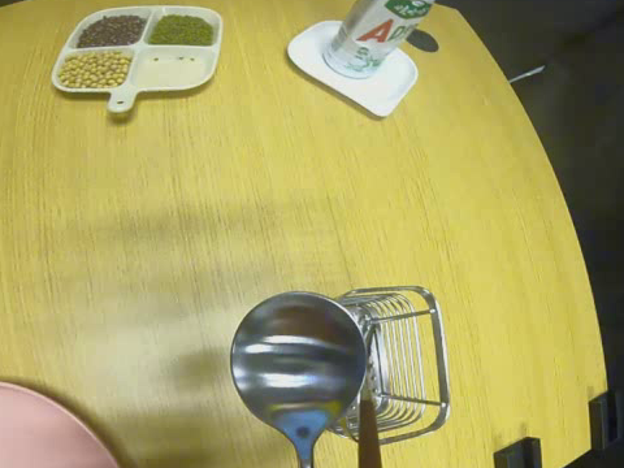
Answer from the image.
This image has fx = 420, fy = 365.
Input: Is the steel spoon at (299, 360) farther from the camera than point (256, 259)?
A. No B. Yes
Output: A.
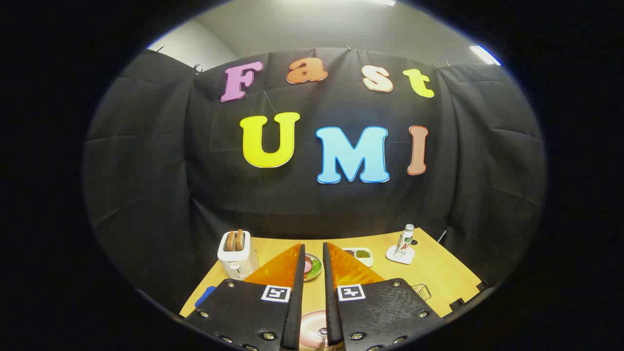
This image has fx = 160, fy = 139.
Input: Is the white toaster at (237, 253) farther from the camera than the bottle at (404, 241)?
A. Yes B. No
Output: B.
